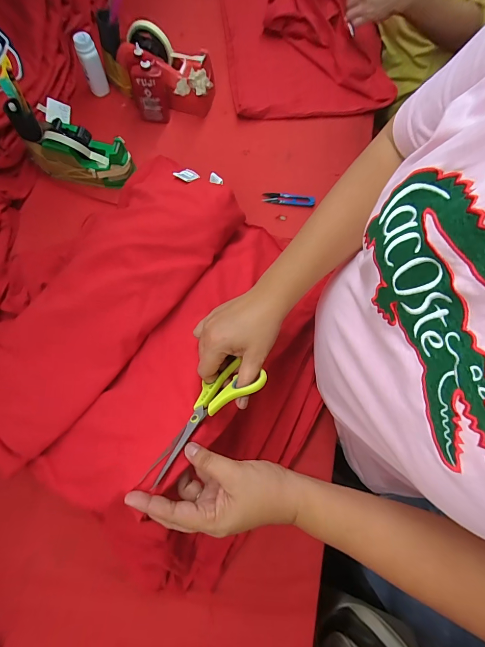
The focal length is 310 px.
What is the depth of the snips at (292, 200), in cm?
62.7
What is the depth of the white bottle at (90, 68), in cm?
63.4
